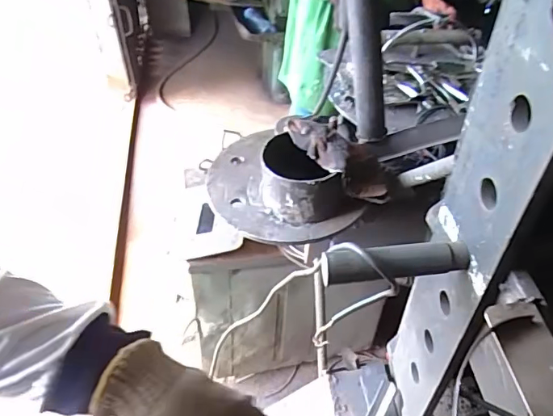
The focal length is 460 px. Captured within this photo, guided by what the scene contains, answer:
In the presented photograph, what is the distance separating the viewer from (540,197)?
359mm

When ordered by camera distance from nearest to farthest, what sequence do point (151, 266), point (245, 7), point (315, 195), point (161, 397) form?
point (161, 397) → point (315, 195) → point (151, 266) → point (245, 7)

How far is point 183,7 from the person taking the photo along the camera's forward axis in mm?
2326

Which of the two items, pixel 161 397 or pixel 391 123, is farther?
pixel 391 123

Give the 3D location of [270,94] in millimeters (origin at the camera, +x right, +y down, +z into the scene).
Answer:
(-24, -563, 2288)

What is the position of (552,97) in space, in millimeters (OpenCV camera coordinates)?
(209, -83, 321)

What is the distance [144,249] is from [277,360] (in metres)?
1.023

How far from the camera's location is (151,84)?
2562 millimetres

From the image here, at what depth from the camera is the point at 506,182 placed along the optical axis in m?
0.393

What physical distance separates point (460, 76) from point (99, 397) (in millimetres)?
917

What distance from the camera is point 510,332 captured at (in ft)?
1.220

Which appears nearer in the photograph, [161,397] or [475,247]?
[161,397]

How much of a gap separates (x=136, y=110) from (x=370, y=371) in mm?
1758

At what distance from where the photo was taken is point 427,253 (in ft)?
1.578

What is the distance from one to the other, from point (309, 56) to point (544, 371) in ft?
3.351

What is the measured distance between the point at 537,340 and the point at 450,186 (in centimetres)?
19.5

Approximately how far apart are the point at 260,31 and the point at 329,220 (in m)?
1.762

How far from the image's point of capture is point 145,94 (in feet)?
7.809

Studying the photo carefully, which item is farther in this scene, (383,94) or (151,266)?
(151,266)

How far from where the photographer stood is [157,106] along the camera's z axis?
2296 mm

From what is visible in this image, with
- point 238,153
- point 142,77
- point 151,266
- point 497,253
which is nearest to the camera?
point 497,253

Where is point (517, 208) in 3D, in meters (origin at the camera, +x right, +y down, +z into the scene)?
(0.209, 0.001, 0.379)

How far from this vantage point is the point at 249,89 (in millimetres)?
2314
